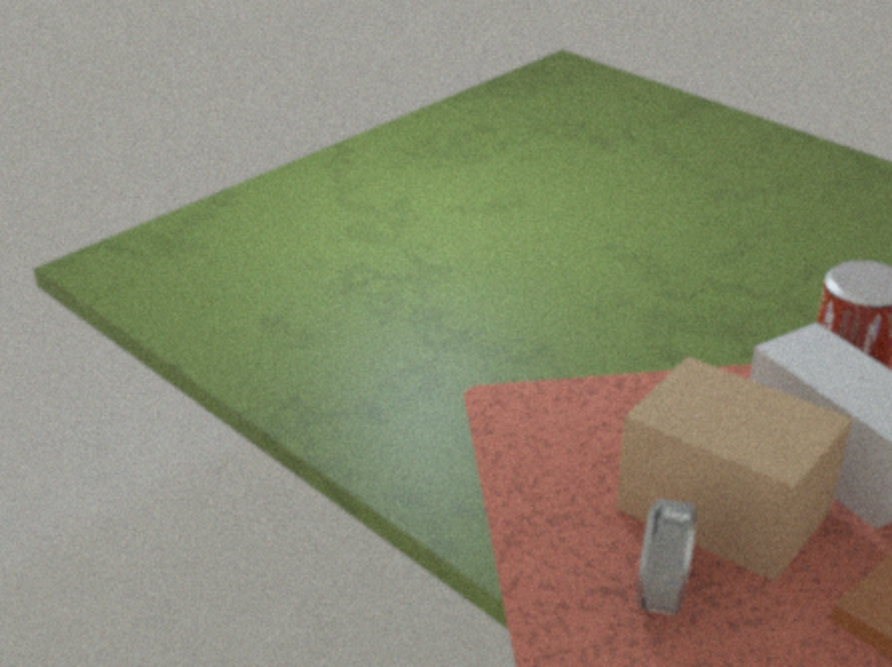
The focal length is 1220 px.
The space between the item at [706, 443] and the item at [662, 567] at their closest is 0.022 metres.
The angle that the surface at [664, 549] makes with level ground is 40°.
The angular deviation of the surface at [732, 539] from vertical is 0°.
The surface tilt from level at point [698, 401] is 0°.
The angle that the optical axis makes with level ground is 34°.
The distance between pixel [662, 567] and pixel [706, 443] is 0.115 metres.
